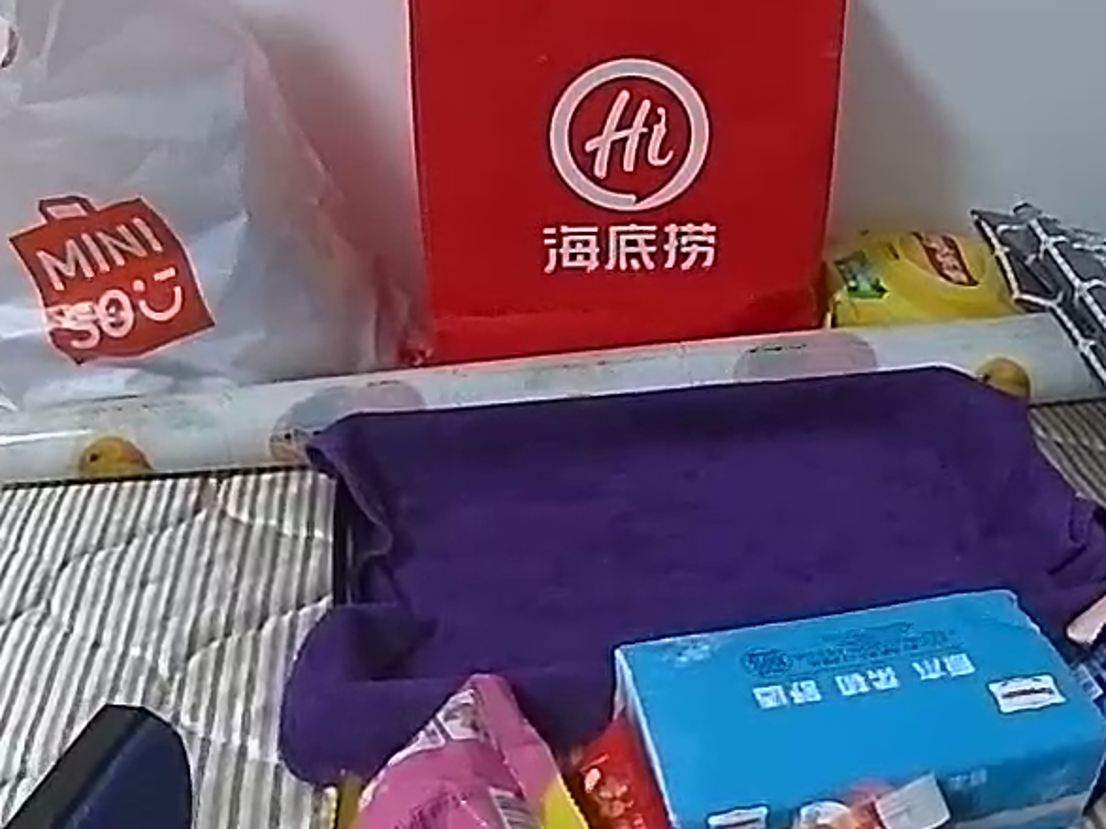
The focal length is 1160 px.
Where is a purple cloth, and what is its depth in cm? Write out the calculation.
Pixel: (511, 543)
Endpoints: (340, 598), (1079, 494)
Apparent span = √((1079 − 340)² + (598 − 494)²) = 746 px
Real span ≈ 33.3 cm
Depth = focal length × real span ÷ apparent span = 1160 × 33.3 ÷ 746 = 51.8 cm
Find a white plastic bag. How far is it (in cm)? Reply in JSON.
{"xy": [104, 204], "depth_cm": 51.7}
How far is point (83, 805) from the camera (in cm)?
8.5
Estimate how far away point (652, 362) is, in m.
0.615
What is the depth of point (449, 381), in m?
0.591
